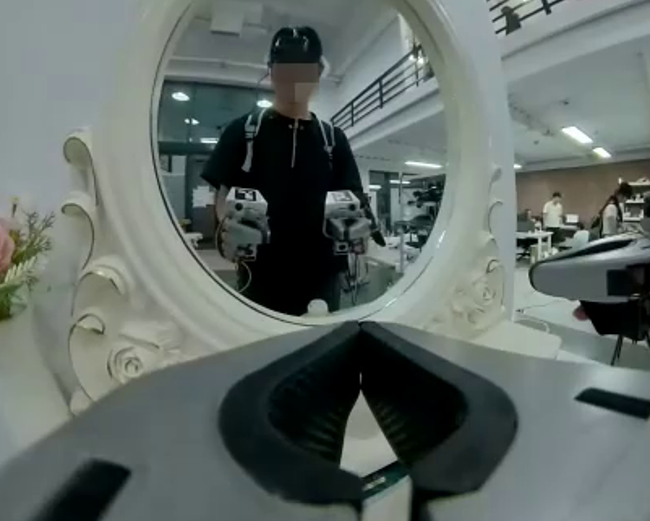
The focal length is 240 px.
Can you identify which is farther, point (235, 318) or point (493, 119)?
point (493, 119)

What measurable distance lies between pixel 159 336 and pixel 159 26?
0.331m

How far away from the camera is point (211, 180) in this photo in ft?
2.052

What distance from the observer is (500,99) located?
39.4 centimetres

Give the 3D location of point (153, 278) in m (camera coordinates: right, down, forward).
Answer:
(-0.164, 0.023, 0.219)

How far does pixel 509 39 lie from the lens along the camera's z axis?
136.5 centimetres

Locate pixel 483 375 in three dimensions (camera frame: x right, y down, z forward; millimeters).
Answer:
(47, 38, 65)

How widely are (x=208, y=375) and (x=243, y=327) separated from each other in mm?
189

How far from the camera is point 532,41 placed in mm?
1175

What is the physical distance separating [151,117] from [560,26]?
9.498 ft

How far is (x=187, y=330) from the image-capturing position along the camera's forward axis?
0.794ft

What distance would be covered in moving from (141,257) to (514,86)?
124.03 inches

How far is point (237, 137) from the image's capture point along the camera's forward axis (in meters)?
0.616

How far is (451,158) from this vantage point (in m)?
0.375

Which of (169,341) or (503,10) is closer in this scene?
(169,341)

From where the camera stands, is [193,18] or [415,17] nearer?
[193,18]

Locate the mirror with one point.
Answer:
[303, 130]

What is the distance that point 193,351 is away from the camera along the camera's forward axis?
10.23 inches
